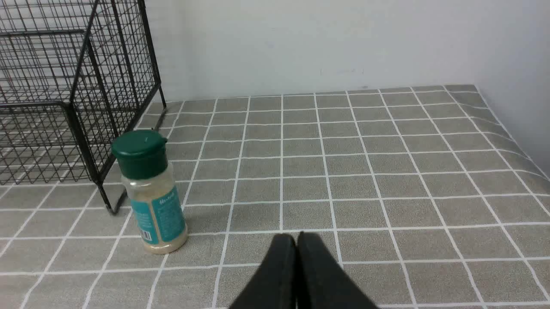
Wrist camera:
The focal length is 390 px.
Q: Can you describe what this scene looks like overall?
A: A small container with a green lid and a teal label stands on a grey tiled surface with pale grout lines. A black wire mesh basket or rack is at the left, and a plain pale wall runs along the back. Dark gripper fingers poke in from the bottom edge.
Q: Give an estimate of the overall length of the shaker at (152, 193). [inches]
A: 4.3 inches
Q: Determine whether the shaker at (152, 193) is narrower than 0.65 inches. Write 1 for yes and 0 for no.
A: 0
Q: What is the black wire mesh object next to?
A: It is next to the green-lidded container.
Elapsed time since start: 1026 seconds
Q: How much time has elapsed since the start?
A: 1026 seconds
